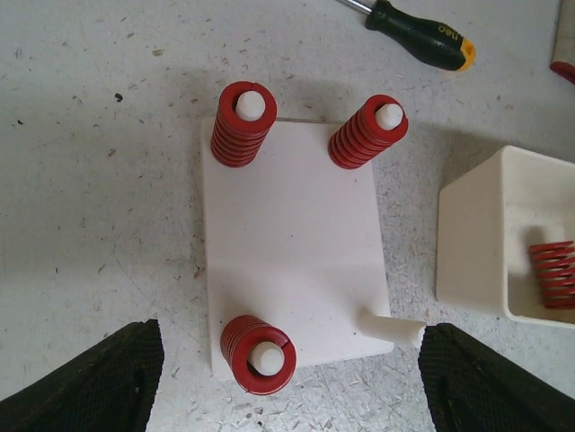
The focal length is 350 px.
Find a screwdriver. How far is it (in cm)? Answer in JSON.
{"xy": [432, 40], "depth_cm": 28.5}
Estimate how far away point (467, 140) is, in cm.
30.8
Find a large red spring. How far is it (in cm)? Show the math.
Location: (238, 139)
Opposite edges: (216, 119), (268, 130)
Size in the image = √((268 - 216)² + (130 - 119)²) = 53 px
Actual size ≈ 2.8 cm
Distance from the camera = focal length × actual size / size in the image = 350 × 2.8 / 53 = 18.5 cm
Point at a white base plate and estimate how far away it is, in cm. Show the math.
Location: (294, 251)
Opposite edges: (281, 122), (303, 366)
Size in the image = √((303 - 281)² + (366 - 122)²) = 245 px
Actual size ≈ 15.9 cm
Distance from the camera = focal length × actual size / size in the image = 350 × 15.9 / 245 = 22.7 cm
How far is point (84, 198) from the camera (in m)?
0.205
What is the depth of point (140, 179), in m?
0.217
